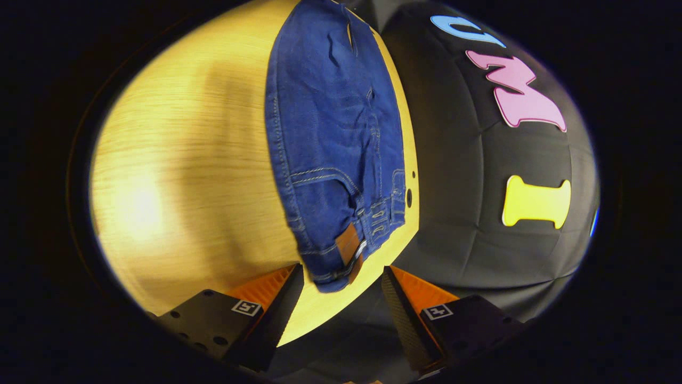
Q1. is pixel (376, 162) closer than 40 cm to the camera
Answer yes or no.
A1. Yes

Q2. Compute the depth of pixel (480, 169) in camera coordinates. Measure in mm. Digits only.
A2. 397

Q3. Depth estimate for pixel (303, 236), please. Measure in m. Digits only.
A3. 0.134

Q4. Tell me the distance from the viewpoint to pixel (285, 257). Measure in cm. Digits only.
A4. 12.7

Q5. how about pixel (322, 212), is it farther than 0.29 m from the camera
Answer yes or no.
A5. No

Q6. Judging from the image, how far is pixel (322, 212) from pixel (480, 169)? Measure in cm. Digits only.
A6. 53.1

